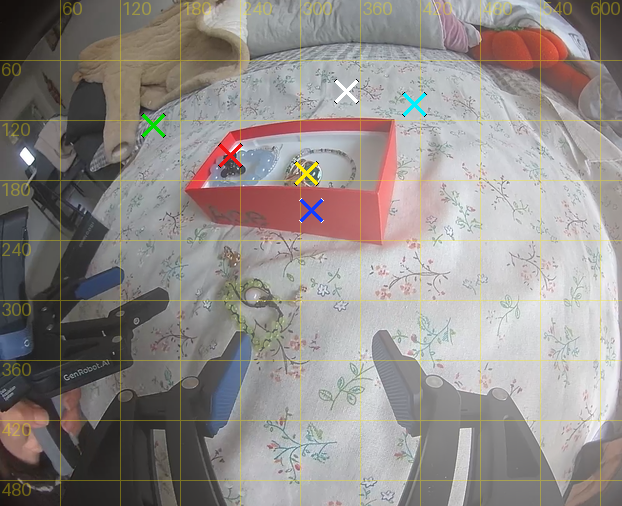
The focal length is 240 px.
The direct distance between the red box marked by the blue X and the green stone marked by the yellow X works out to 28 mm.
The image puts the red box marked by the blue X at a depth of 167 mm.
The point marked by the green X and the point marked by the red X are 593 mm apart.
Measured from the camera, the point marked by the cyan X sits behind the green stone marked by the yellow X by 112 mm.
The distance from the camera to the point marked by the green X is 495 mm.
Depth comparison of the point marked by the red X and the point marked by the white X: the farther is the point marked by the white X.
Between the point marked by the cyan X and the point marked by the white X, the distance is 116 mm.
